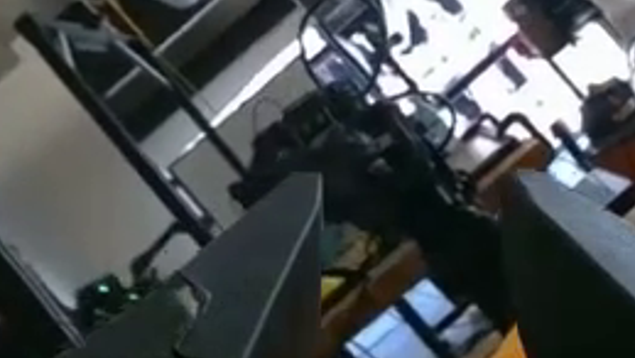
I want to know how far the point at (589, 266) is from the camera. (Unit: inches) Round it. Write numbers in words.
three inches
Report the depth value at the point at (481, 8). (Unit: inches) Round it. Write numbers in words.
one hundred seventy-four inches
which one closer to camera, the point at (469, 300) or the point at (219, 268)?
the point at (219, 268)
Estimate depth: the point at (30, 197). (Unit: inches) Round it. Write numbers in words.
one hundred sixty-one inches
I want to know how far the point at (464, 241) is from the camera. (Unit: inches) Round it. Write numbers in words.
twenty-nine inches
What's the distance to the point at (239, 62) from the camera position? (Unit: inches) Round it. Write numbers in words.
one hundred eighty-one inches
